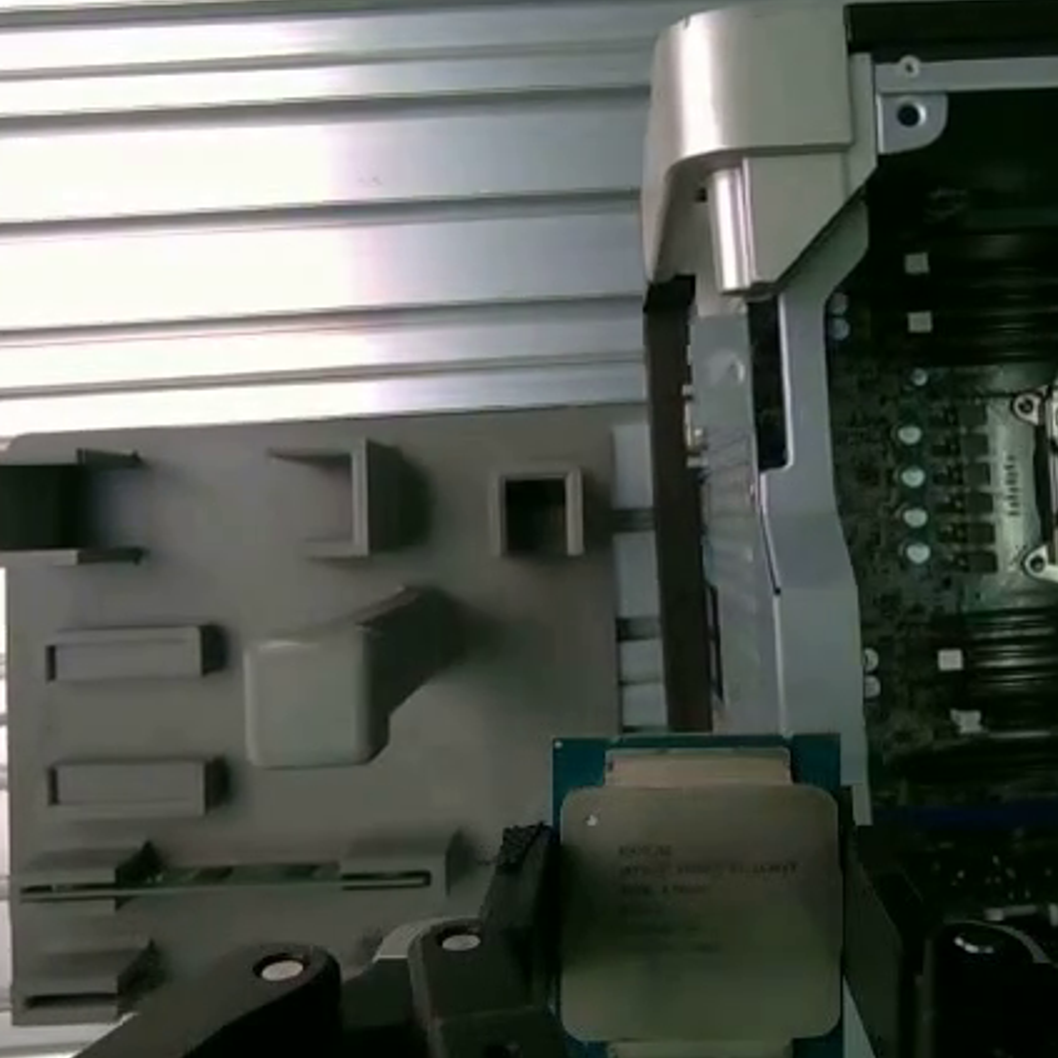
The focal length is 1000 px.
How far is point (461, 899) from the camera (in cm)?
35.1
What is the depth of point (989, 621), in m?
0.348
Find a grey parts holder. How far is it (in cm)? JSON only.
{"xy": [288, 716], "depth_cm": 21.7}
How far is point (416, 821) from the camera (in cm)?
35.5
